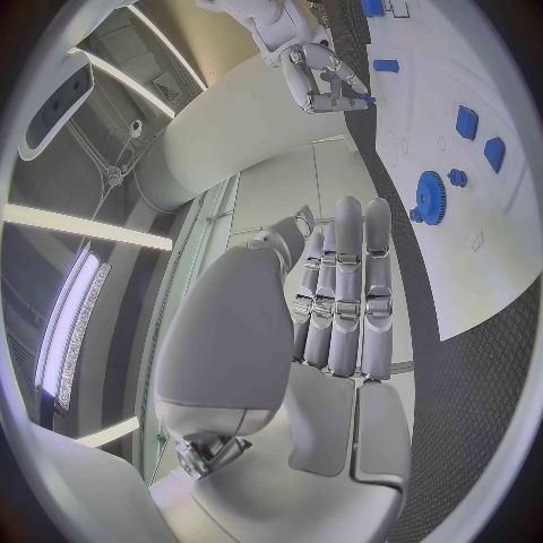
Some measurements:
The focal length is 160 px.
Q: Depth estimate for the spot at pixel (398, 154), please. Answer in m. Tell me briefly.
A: The spot at pixel (398, 154) sits 0.196 metres from the camera.
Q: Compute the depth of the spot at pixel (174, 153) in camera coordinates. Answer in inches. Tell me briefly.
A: The spot at pixel (174, 153) lies at roughly 43.3 inches from the camera.
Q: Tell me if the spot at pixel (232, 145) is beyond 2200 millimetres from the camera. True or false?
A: false
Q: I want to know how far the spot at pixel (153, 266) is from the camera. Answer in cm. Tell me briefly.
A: The camera sees the spot at pixel (153, 266) at a depth of 131.8 centimetres.
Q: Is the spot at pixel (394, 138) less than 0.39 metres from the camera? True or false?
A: true
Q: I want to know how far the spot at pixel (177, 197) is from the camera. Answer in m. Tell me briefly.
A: In camera coordinates, the spot at pixel (177, 197) has a depth of 1.519 metres.
